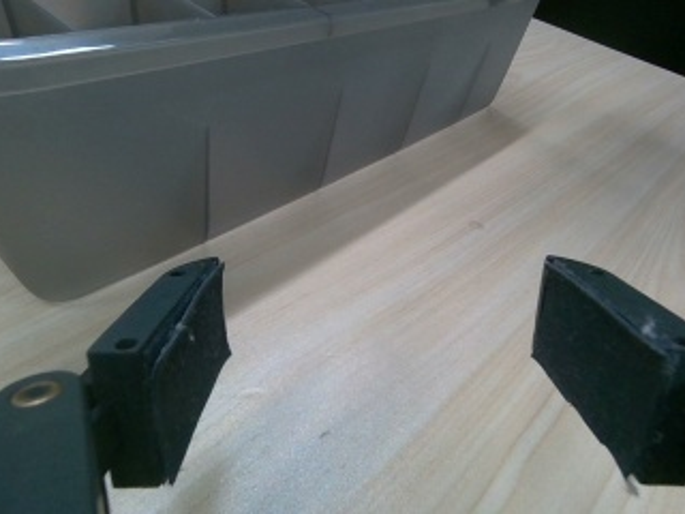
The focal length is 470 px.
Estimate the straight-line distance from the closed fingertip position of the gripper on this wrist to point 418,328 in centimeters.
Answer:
5.3

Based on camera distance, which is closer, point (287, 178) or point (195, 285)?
point (195, 285)

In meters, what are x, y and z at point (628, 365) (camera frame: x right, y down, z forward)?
(0.041, 0.016, 0.067)

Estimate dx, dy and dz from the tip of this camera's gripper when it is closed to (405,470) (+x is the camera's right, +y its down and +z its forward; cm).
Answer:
(0.9, 4.9, 1.0)

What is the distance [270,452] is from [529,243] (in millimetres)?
145

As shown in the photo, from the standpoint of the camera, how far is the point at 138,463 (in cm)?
6.8

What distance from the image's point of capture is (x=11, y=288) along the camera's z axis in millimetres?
142

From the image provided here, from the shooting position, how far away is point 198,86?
12.3 centimetres

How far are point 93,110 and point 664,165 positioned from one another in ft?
1.050

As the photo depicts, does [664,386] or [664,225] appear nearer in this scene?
[664,386]

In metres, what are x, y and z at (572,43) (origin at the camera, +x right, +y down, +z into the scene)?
(0.229, -0.212, 0.461)

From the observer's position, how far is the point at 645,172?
280 millimetres

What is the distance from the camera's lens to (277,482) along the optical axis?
11.6 cm

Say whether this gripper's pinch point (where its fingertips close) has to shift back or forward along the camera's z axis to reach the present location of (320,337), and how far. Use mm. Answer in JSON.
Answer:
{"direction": "forward", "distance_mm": 37}

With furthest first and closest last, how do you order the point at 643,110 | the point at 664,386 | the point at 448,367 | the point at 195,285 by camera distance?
the point at 643,110 > the point at 448,367 > the point at 195,285 > the point at 664,386

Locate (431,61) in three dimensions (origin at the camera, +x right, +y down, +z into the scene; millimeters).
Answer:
(40, -87, 207)

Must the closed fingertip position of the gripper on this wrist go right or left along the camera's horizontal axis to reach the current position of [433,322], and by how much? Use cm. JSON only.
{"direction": "right", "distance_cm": 2.4}

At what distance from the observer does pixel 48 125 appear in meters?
0.102

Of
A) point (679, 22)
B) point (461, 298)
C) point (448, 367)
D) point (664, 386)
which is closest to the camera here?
point (664, 386)

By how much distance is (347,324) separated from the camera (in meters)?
0.156

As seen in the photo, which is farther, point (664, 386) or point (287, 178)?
point (287, 178)

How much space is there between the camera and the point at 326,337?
0.495 ft

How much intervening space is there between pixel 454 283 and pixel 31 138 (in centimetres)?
14.2

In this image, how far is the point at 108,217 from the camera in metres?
0.130

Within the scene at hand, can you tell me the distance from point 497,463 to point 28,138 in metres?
0.143

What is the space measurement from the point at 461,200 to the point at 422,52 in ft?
0.226

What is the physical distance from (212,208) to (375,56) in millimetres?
83
